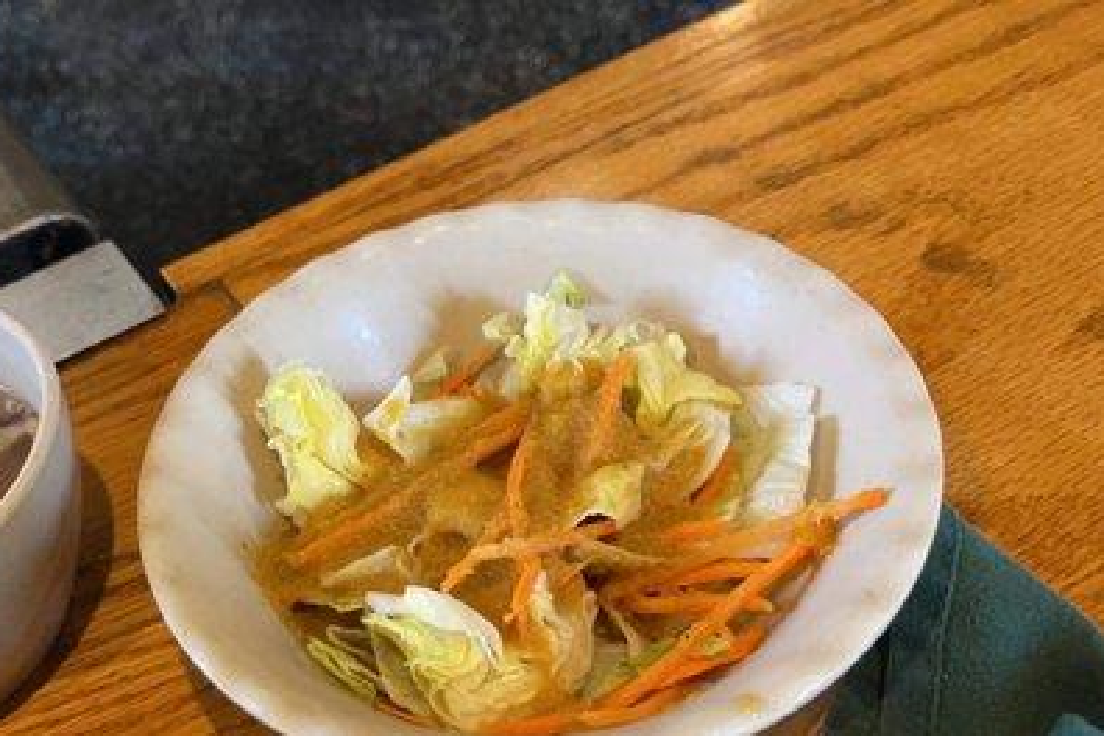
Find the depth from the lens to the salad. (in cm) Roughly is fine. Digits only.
42
